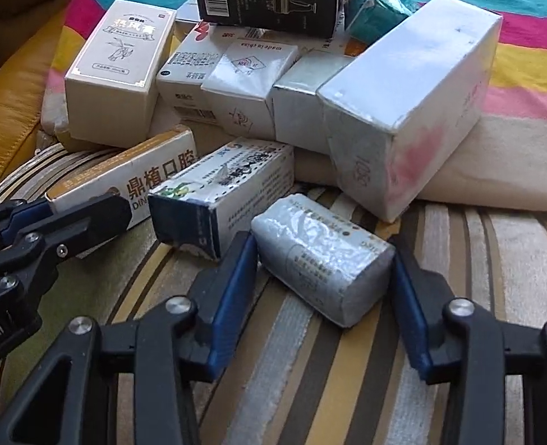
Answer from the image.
Prompt: How far off is the point at (162, 173) from whoever took this picture?
(A) 8.0 centimeters
(B) 15.9 centimeters
Response: B

Prompt: Checking: how far is the point at (134, 273) from my camera right now?
(A) 3.2 centimeters
(B) 13.9 centimeters
(C) 6.7 centimeters
Response: B

Prompt: Which one is more distant from the lens: the point at (266, 239) or the point at (129, 368)?
(A) the point at (129, 368)
(B) the point at (266, 239)
Response: B

Prompt: Which would the camera see as farther away: the point at (346, 243) or the point at (246, 13)?
(A) the point at (246, 13)
(B) the point at (346, 243)
Response: A

Prompt: Estimate how far from the lens the point at (234, 2) is.
(A) 30.0 centimeters
(B) 16.3 centimeters
Response: B

